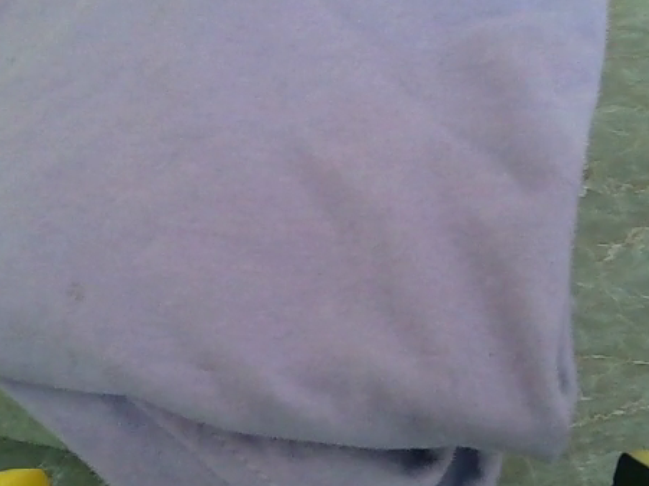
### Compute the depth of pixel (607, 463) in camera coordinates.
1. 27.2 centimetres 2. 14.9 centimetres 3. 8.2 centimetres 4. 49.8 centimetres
2. 14.9 centimetres

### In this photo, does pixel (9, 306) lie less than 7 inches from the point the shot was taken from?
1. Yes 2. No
1. Yes

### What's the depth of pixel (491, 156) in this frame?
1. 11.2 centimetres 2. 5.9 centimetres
1. 11.2 centimetres

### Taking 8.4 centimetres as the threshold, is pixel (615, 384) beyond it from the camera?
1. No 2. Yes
2. Yes

